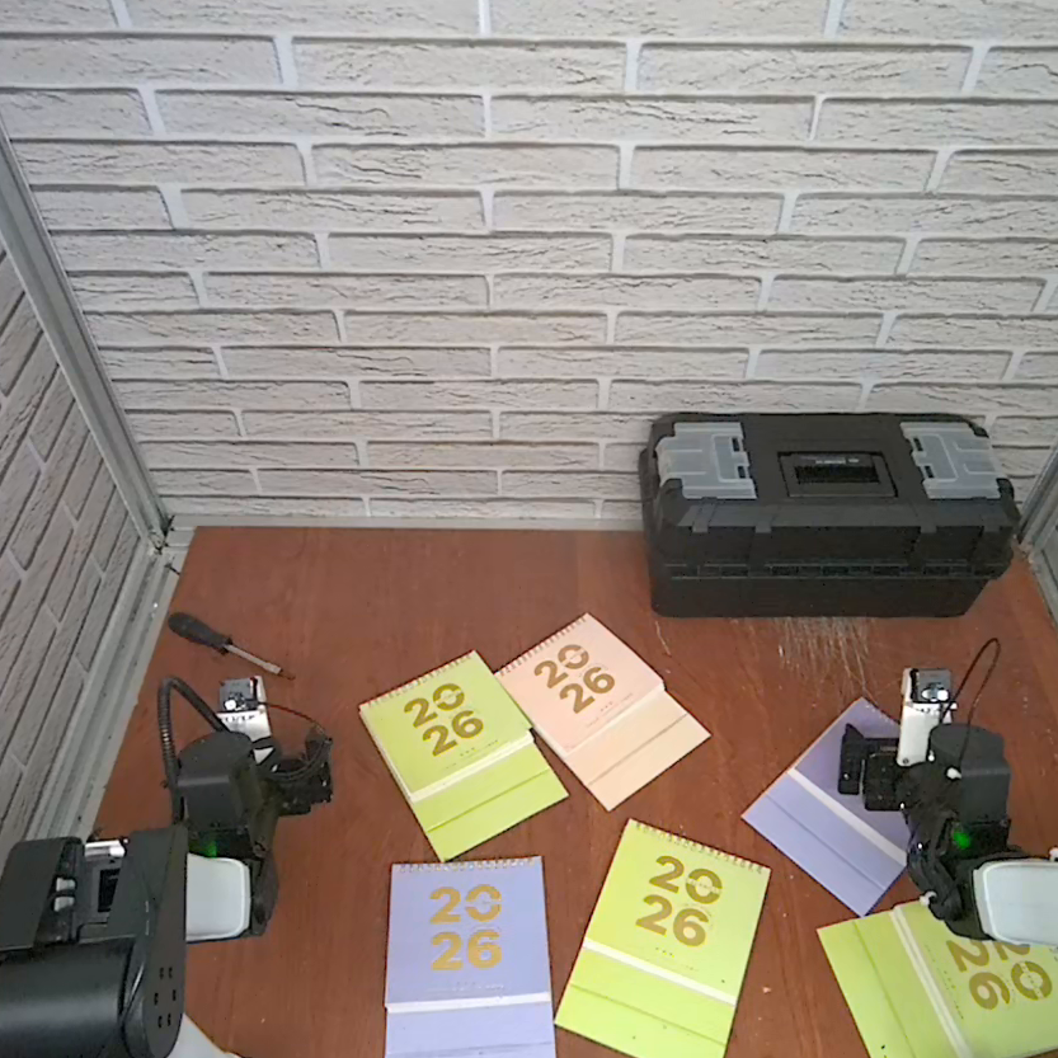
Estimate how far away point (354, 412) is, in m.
1.14
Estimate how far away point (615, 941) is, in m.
0.87
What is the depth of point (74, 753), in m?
1.06
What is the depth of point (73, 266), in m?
0.99
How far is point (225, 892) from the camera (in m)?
0.68
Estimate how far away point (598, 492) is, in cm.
123.3
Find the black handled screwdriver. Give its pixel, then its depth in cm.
(191, 629), 110.9 cm
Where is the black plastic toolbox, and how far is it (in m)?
(746, 513), 1.014 m
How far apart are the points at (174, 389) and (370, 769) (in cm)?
52.7
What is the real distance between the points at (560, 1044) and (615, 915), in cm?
12.7
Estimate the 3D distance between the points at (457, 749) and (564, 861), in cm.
16.6
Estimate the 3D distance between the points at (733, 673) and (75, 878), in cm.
74.6
